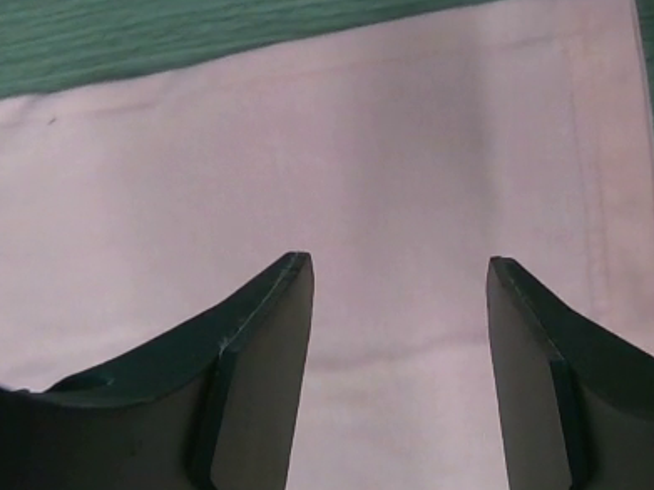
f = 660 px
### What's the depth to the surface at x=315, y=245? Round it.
about 9 in

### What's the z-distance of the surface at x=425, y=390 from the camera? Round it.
about 9 in

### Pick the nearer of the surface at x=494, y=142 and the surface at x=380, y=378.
the surface at x=494, y=142

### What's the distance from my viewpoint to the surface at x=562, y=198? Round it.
about 8 in

